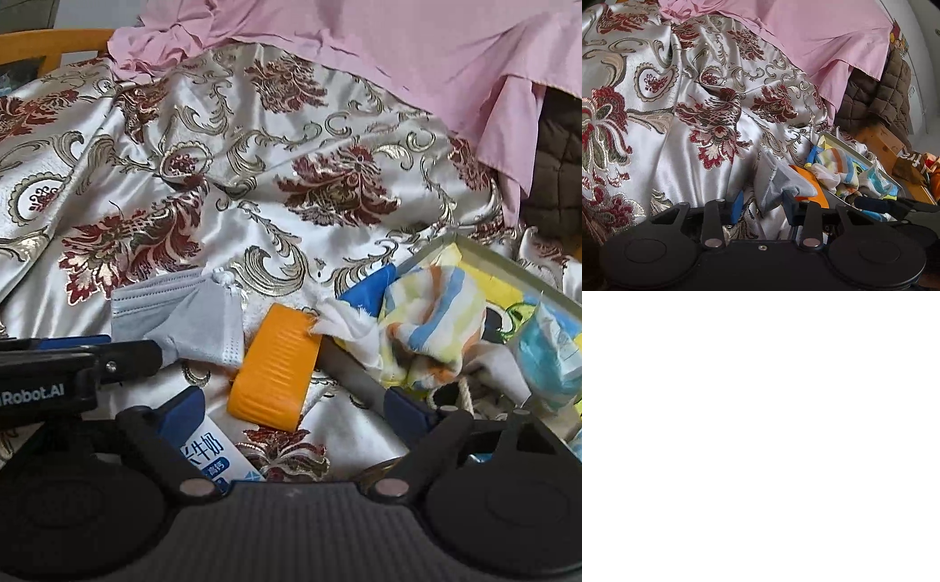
**Depth comparison between the spot at <767, 71> and the spot at <745, 236>: which is farther?**
spot at <767, 71>

**What distance is the spot at <876, 129> from the camera at (inches)? Number only.**
26.7

**depth from camera for the silver floral bedspread at <672, 143>
[inches] Number only.**
5.2

**Work out how far the spot at <846, 127> is from the camera's viewpoint. [inches] Number only.**
29.4

**Estimate, in the real 3D scene, the distance from the grey face mask at <779, 186> to the silver floral bedspread at <672, 143>. [inches] Number only.**
4.1

